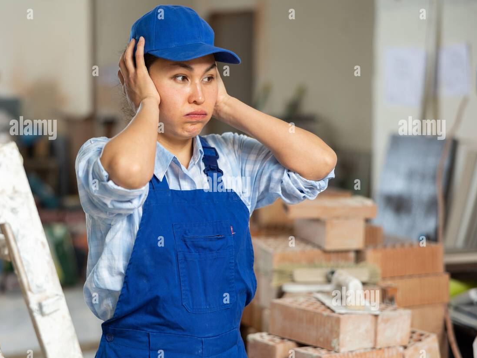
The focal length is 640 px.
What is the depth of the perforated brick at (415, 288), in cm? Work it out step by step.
Endpoints: (381, 284), (449, 277)
Real size ≈ 32.4 cm
Size in pixels = √((449 - 381)² + (284 - 277)²) = 68 px
Distance = focal length · real size / size in pixels = 640 · 32.4 / 68 = 304.9 cm
